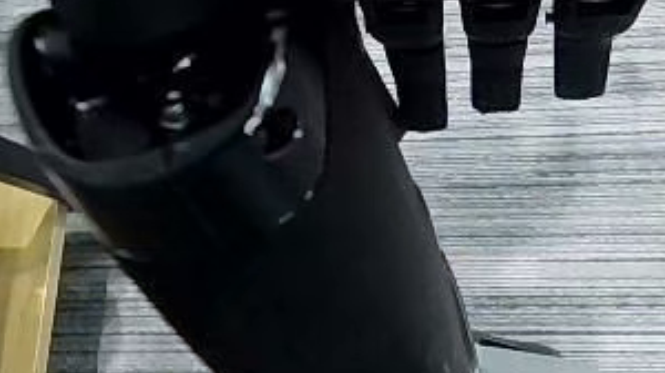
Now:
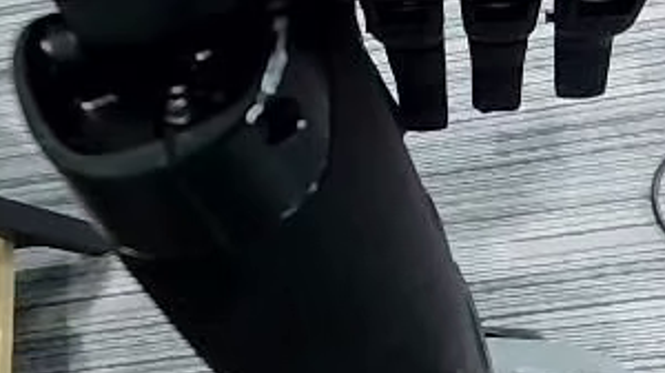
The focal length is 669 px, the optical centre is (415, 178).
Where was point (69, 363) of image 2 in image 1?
[104, 325]
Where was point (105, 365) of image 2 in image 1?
[137, 332]
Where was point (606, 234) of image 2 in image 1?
[634, 265]
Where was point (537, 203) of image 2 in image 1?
[569, 226]
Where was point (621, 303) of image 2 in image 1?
[642, 334]
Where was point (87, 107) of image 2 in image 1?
on the gripper
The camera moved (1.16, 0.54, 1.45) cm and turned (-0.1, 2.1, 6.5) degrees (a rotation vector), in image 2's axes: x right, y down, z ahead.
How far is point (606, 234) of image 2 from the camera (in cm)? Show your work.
In image 1: (634, 265)
Lens distortion: small
Without the rotation = (634, 265) rotated by (0.1, -2.1, -6.5) degrees = (615, 239)
Shift in x = 615 − 606 = 9 px, too small to triangulate
Estimated depth ≈ 52.2 cm
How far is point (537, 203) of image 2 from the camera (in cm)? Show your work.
In image 1: (569, 226)
Lens distortion: small
Without the rotation = (569, 226) rotated by (0.1, -2.1, -6.5) degrees = (548, 208)
Shift in x = 548 − 537 = 11 px
Pixels from centre = 548 − 415 = 133 px
Depth = (focal length × move right − pixels from centre × move ahead) / shift = (669 × 1.16 − 133 × 1.45) / 11 = (776.04 − 192.85) / 11 = 583.19 / 11 = 53.0 cm
